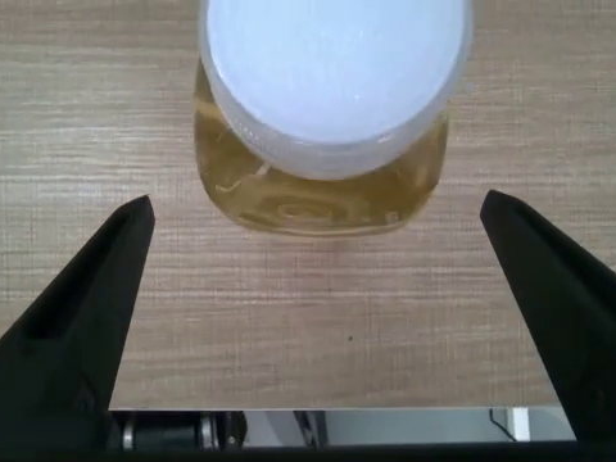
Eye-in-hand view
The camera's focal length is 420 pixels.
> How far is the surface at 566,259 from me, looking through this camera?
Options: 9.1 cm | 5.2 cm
9.1 cm
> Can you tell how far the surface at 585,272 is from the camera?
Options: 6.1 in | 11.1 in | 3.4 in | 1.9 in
3.4 in
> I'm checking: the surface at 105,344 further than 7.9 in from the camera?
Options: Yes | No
No
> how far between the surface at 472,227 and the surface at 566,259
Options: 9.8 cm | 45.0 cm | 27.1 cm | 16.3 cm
16.3 cm
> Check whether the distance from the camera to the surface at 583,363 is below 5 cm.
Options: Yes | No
No
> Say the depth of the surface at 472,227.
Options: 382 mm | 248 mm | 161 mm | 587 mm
248 mm
